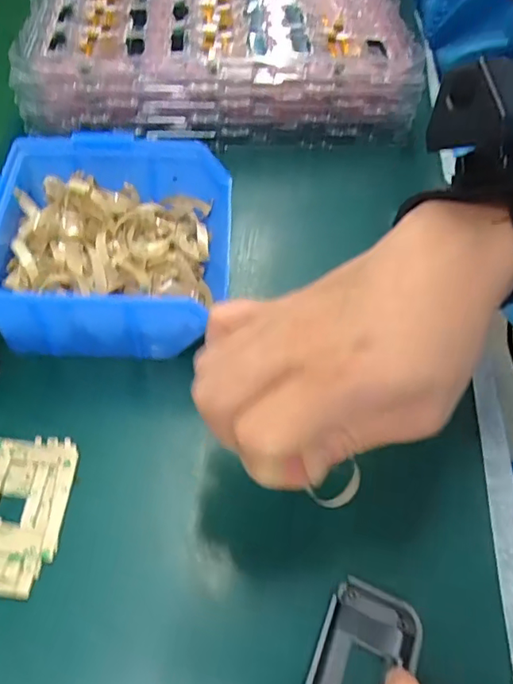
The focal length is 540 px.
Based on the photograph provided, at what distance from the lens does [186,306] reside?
260mm

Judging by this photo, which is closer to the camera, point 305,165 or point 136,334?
point 136,334

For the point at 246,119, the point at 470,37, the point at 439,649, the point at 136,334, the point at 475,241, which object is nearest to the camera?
the point at 475,241

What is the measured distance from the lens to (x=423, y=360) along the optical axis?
189 mm

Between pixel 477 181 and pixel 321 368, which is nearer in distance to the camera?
pixel 321 368

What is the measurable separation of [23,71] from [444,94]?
0.29m

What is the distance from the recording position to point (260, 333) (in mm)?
203

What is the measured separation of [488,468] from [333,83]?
0.28m

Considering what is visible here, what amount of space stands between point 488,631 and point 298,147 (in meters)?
0.34

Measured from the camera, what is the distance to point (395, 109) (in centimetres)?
41.4

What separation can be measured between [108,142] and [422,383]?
9.20 inches

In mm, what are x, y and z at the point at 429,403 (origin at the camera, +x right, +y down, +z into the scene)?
(60, 21, 194)

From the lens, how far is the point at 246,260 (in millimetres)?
361

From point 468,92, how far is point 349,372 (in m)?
0.11

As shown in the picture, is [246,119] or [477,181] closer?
[477,181]

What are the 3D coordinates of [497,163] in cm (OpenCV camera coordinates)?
(8.8, -6.6, 20.3)

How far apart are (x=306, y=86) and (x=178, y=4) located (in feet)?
0.45

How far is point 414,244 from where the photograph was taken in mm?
223

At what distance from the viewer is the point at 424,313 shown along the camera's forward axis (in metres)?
0.20

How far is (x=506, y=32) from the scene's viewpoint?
608 millimetres

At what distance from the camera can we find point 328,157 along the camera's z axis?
17.16 inches

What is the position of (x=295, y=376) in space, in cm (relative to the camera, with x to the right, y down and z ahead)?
(1.3, 1.2, 18.5)

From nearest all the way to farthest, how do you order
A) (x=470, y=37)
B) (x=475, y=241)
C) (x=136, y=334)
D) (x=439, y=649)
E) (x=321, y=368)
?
(x=321, y=368) → (x=475, y=241) → (x=439, y=649) → (x=136, y=334) → (x=470, y=37)
